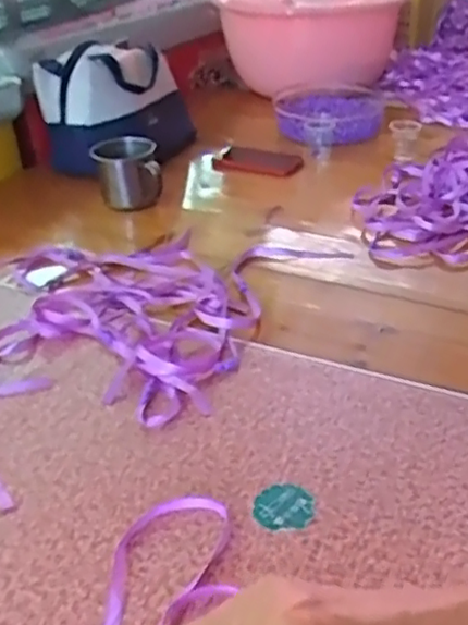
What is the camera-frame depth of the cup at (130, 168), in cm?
97.3
